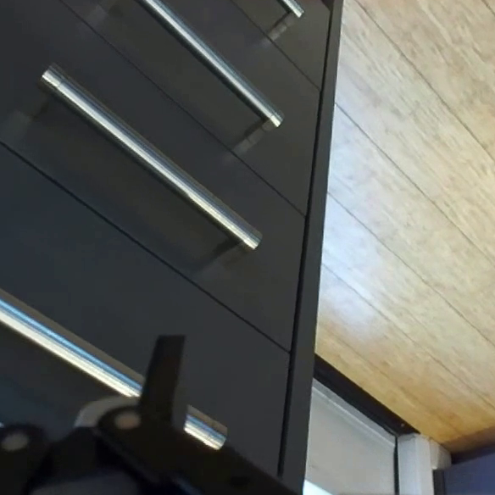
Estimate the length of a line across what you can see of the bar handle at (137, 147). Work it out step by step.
Actual span ≈ 17.3 cm
Opposite edges: (45, 72), (257, 245)
Span in the image = √((257 − 45)² + (245 − 72)²) = 274 px
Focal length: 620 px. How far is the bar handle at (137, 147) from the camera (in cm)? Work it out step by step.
Depth = focal length × actual span / span in the image = 620 × 17.3 / 274 = 39.1 cm
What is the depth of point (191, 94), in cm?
50.8
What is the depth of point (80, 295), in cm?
34.4
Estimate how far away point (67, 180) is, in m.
0.371
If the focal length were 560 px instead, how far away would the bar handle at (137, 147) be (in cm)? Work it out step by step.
Depth = focal length × actual span / span in the image = 560 × 17.3 / 274 = 35.4 cm
